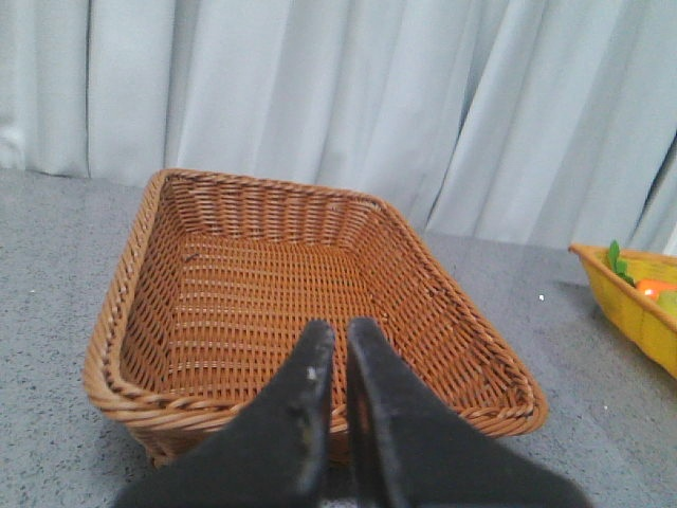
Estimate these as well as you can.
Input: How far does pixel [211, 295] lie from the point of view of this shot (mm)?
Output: Around 411 mm.
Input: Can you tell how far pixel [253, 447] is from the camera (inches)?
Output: About 2.5 in from the camera.
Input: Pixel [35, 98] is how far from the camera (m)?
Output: Roughly 0.531 m.
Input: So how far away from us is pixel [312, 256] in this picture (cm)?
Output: 51.9 cm.
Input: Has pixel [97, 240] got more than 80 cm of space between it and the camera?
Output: Nope
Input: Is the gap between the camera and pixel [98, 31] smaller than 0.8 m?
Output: Yep
